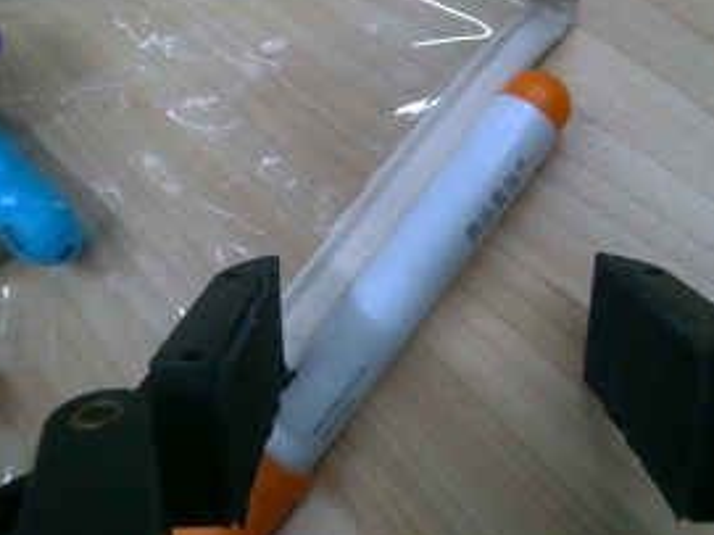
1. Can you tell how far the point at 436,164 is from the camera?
approx. 4.4 inches
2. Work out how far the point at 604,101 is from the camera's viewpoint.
approx. 4.7 inches
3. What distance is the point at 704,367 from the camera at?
approx. 2.5 inches
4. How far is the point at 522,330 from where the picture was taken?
approx. 4.4 inches
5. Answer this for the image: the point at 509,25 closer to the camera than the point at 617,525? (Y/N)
N
